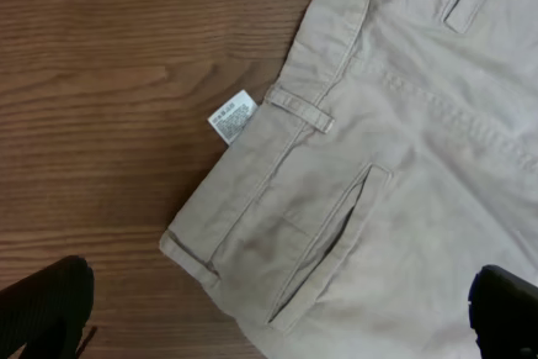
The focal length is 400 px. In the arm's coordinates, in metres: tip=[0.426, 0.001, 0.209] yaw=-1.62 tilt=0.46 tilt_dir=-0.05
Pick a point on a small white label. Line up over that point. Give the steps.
Small white label: pixel (229, 119)
Spot straight below the gripper: (282, 183)
Gap right in the image: about -0.041 m
Gap up in the image: about 0.049 m
Image right, in the arm's axes = (cos(yaw), sin(yaw)) = (cos(-1.62), sin(-1.62)) = (-0.049, -0.999)
Image up, in the arm's axes = (-sin(yaw), cos(yaw)) = (0.999, -0.049)
Move = gap right * image right + gap up * image up = -0.041 * (-0.049, -0.999) + 0.049 * (0.999, -0.049) = (0.051, 0.039) m
New position = tip + move = (0.426, 0.001) + (0.051, 0.039) = (0.477, 0.040) m
Distance to move = sqrt(0.051^2 + 0.039^2) = 0.064 m
Lined up to begin with (within 0.02 m)? 0.064 >= 0.02, so no
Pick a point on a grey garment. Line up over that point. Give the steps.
Grey garment: pixel (453, 147)
Spot straight below the gripper: (282, 183)
Gap right in the image: about 0.133 m
Gap up in the image: about 0.030 m
Image right, in the arm's axes = (cos(yaw), sin(yaw)) = (cos(-1.62), sin(-1.62)) = (-0.049, -0.999)
Image up, in the arm's axes = (-sin(yaw), cos(yaw)) = (0.999, -0.049)
Move = gap right * image right + gap up * image up = 0.133 * (-0.049, -0.999) + 0.030 * (0.999, -0.049) = (0.023, -0.134) m
New position = tip + move = (0.426, 0.001) + (0.023, -0.134) = (0.449, -0.133) m
Distance to move = sqrt(0.023^2 + (-0.134)^2) = 0.136 m
Lined up to begin with (within 0.02 m)? 0.136 >= 0.02, so no
